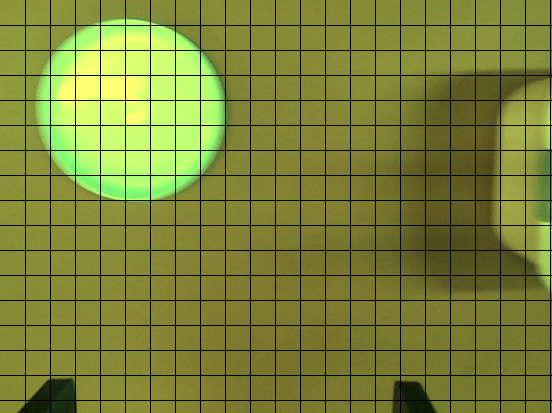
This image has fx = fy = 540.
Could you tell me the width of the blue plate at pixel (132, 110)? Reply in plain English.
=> Probably around 19.7 cm.
